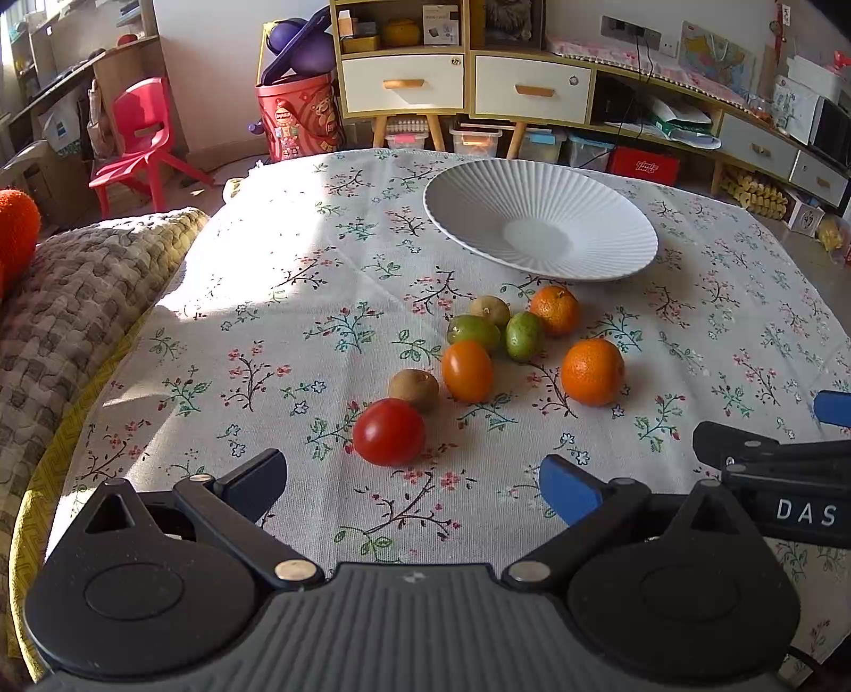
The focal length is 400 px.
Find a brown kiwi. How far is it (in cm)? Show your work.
Position in the image: (414, 390)
Opposite edges: (393, 376), (438, 399)
Apparent span = sqrt((438 - 393)^2 + (399 - 376)^2) = 51 px
Real span: about 2.9 cm
Distance = focal length * real span / apparent span = 400 * 2.9 / 51 = 22.7 cm
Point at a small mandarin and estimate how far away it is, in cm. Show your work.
Position in the image: (555, 310)
Opposite edges: (541, 289), (572, 331)
Apparent span = sqrt((572 - 541)^2 + (331 - 289)^2) = 52 px
Real span: about 3.6 cm
Distance = focal length * real span / apparent span = 400 * 3.6 / 52 = 27.7 cm
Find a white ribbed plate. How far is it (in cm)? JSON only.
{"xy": [537, 197], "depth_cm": 36.6}
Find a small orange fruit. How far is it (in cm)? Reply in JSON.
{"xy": [467, 371], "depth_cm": 22.5}
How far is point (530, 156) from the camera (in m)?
1.19
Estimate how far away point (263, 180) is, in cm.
43.6
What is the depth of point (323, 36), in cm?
87.5
